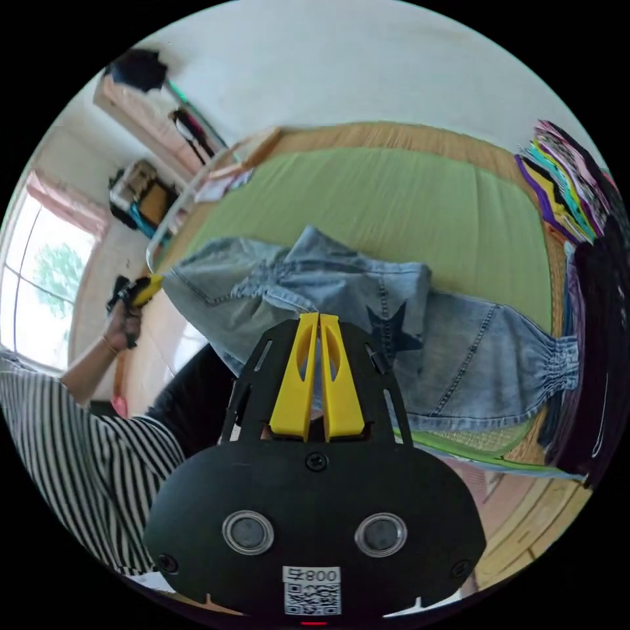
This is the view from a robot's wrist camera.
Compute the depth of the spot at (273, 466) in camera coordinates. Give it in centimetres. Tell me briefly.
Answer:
It's 4.3 centimeters away.
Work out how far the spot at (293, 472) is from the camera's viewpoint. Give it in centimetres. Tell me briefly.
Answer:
It's 4.2 centimeters away.
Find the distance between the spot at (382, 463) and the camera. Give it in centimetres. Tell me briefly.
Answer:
That's 4.3 centimeters.
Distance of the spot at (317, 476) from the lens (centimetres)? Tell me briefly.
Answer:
Close to 4.1 centimeters.
